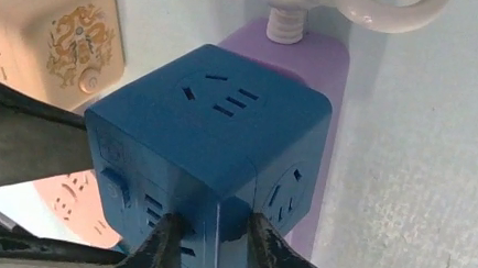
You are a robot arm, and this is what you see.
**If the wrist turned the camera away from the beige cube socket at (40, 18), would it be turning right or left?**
Right

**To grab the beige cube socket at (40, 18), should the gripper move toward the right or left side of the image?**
Left

